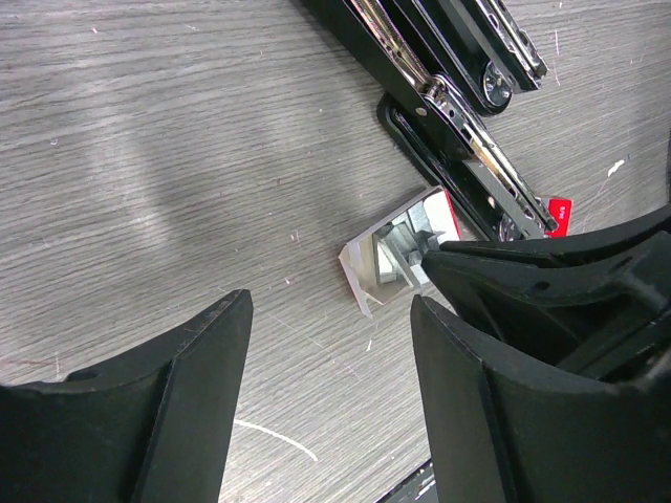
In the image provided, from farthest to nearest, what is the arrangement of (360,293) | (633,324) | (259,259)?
(360,293), (259,259), (633,324)

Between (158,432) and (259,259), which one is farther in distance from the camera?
(259,259)

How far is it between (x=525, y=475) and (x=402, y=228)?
0.170 meters

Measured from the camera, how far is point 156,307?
0.173 m

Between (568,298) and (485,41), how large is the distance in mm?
167

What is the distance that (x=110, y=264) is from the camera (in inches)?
6.33

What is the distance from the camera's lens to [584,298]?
11.4 cm

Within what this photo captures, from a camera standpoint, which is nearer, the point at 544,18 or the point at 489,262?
the point at 489,262

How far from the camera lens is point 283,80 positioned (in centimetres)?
18.7

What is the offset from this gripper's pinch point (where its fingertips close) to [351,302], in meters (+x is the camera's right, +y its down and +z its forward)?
(0.011, 0.011, 0.082)

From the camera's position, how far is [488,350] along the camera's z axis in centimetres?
9.1

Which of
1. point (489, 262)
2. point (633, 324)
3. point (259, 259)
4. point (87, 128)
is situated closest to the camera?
point (633, 324)

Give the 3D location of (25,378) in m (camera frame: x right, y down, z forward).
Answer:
(-0.115, 0.047, 0.151)

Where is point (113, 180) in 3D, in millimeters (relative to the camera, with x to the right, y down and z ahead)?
(-85, -28, 156)

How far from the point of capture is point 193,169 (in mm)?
172

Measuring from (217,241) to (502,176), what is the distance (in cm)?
16.7

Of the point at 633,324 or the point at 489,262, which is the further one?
the point at 489,262

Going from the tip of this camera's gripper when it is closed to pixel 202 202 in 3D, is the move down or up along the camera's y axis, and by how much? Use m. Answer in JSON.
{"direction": "up", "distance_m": 0.039}

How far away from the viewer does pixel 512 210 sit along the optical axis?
253 mm

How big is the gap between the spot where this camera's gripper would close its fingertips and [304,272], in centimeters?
6.4

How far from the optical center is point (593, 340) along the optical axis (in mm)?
116

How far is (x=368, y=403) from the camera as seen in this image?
254mm

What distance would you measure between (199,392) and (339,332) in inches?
5.54

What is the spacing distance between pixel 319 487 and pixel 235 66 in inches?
9.14

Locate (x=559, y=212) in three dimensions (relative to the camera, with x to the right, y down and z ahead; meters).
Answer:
(0.149, -0.027, 0.272)

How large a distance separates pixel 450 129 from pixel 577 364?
0.128 metres

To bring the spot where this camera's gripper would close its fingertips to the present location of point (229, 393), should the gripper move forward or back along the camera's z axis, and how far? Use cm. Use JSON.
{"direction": "back", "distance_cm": 3.0}
